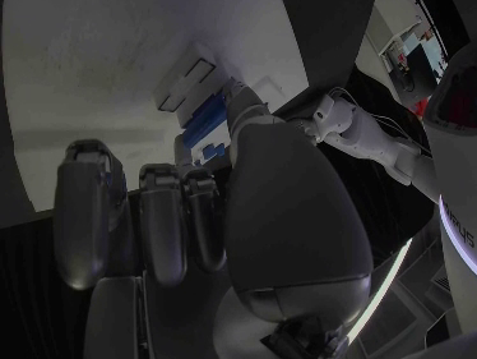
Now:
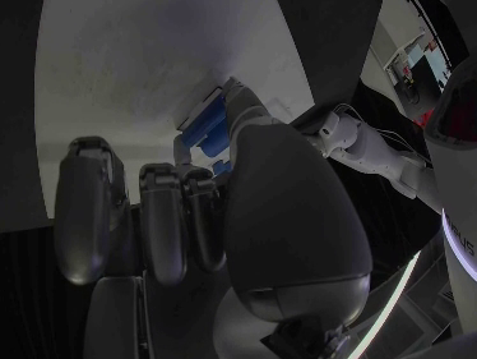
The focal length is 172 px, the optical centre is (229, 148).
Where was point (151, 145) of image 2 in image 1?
[133, 127]
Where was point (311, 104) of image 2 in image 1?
[306, 86]
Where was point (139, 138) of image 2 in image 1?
[119, 120]
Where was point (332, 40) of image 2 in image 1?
[328, 15]
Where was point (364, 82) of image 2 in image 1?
[358, 67]
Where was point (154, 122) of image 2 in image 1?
[134, 101]
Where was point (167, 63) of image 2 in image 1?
[143, 33]
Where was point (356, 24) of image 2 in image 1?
[354, 1]
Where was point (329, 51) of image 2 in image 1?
[325, 28]
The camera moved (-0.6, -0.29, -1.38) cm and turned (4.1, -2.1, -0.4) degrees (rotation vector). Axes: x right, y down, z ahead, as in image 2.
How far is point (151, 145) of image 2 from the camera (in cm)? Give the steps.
In image 1: (133, 127)
Lens distortion: too large to triangulate
Depth: about 17.5 cm
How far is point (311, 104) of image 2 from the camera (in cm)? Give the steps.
In image 1: (306, 86)
Lens distortion: too large to triangulate
Depth: about 31.8 cm
